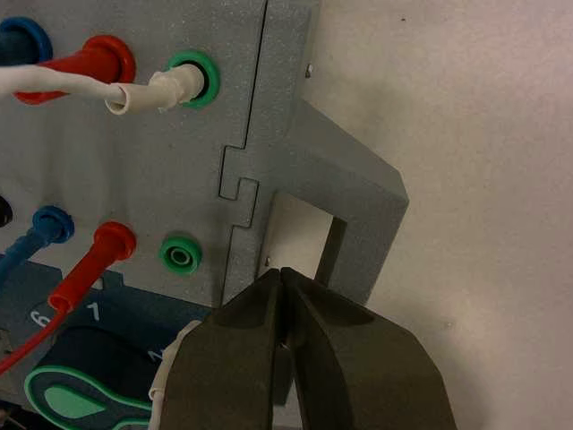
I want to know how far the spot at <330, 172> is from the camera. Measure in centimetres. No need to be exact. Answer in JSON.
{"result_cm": 11}
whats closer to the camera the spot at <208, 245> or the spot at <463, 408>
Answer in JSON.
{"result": "spot at <208, 245>"}
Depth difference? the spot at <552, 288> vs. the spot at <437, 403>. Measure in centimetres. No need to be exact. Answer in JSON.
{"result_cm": 15}
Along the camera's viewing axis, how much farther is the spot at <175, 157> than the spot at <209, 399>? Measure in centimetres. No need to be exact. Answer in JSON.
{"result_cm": 4}
